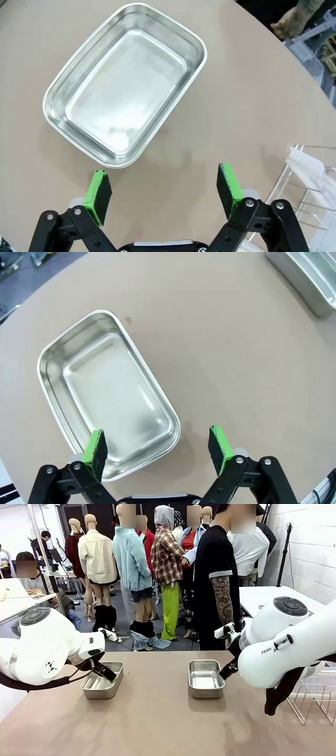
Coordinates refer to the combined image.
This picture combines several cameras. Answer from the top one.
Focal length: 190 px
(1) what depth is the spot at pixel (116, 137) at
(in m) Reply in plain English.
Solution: Looking through the camera, the spot at pixel (116, 137) is about 0.236 m away.
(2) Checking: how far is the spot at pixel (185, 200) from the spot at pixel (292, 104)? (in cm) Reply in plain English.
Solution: The spot at pixel (185, 200) and the spot at pixel (292, 104) sit about 25.5 cm from each other.
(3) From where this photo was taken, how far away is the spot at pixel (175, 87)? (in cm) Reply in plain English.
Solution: The z-distance from the camera to the spot at pixel (175, 87) is 25.5 cm.
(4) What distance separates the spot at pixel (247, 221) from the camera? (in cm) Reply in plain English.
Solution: Seen from the camera, the spot at pixel (247, 221) lies at a depth of 7.8 cm.
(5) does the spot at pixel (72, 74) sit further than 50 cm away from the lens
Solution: no
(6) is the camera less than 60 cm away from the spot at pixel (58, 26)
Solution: yes
